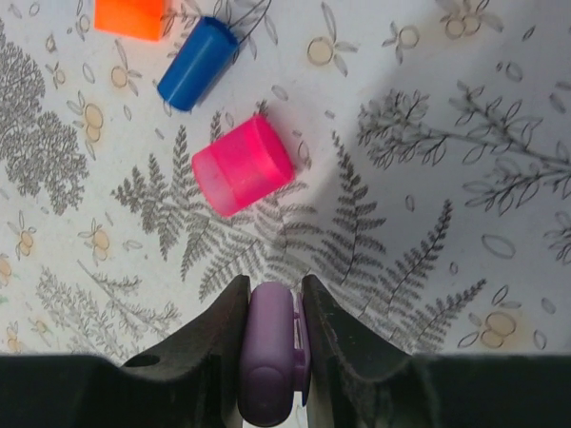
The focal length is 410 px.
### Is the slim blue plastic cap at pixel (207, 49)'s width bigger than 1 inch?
no

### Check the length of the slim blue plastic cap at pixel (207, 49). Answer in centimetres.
3 centimetres

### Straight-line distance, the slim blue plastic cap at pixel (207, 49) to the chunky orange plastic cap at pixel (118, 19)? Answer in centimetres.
4 centimetres

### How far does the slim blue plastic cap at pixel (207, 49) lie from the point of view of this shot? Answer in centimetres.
14 centimetres

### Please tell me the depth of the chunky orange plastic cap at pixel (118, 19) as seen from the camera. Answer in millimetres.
150 millimetres

